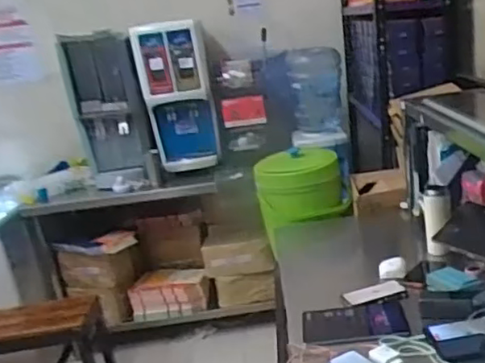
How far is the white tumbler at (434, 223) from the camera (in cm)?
178.2
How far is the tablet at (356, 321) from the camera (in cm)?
147.1
